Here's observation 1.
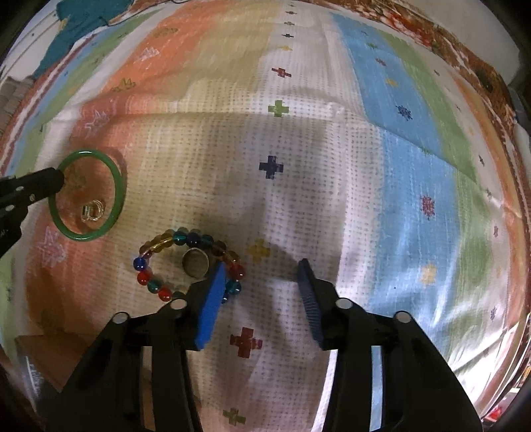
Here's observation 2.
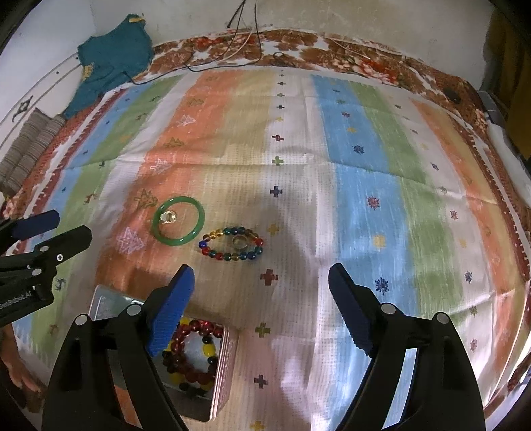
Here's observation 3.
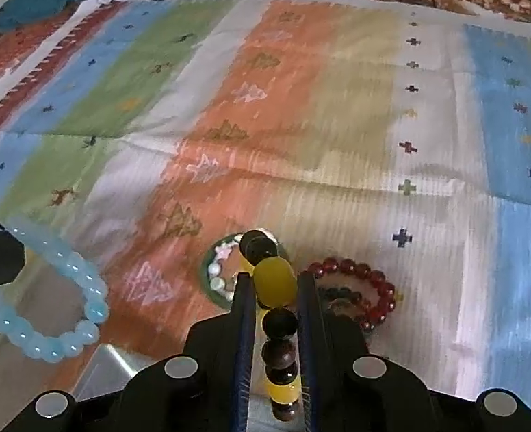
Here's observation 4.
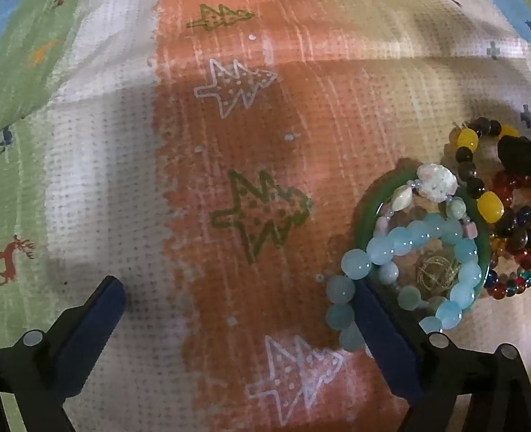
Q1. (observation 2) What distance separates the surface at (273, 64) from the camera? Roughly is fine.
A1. It's 0.52 m away.

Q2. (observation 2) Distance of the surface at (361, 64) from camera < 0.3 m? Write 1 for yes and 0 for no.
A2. 0

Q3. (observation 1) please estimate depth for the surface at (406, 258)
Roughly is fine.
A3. It's 0.12 m away.

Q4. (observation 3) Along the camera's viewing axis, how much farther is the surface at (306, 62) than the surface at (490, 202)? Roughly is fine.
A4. The surface at (306, 62) sits 0.18 m further back.

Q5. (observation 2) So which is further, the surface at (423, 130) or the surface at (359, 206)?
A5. Looks like the surface at (423, 130).

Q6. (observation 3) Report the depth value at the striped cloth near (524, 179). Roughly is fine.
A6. Roughly 0.36 m.

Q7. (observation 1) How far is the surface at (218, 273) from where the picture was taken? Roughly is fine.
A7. That's 0.10 m.

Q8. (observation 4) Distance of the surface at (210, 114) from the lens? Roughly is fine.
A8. It's 0.13 m away.

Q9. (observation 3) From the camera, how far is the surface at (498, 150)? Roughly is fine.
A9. It's about 0.39 m away.

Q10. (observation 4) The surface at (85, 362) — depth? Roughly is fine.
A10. The camera is 0.07 m from the surface at (85, 362).

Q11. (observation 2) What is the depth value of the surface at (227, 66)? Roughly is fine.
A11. Around 0.51 m.

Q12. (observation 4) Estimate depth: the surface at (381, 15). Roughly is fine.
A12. Around 0.14 m.

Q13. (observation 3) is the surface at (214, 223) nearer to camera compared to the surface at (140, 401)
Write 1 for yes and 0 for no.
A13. 0

